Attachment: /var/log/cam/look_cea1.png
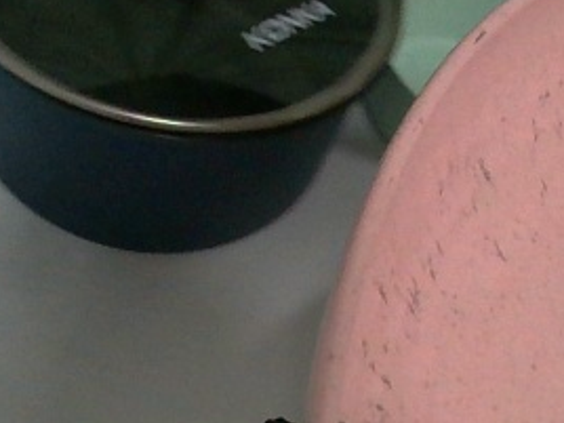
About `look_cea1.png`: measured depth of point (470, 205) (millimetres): 143
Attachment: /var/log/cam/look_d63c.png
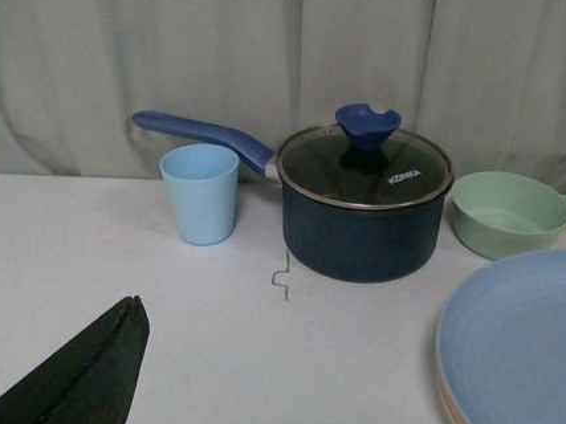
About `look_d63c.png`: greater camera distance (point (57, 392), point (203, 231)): point (203, 231)
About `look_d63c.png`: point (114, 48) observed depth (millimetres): 535
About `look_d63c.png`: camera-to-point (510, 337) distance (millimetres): 426
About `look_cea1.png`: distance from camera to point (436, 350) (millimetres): 130
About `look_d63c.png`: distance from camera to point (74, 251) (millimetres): 541
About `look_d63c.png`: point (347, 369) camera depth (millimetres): 411
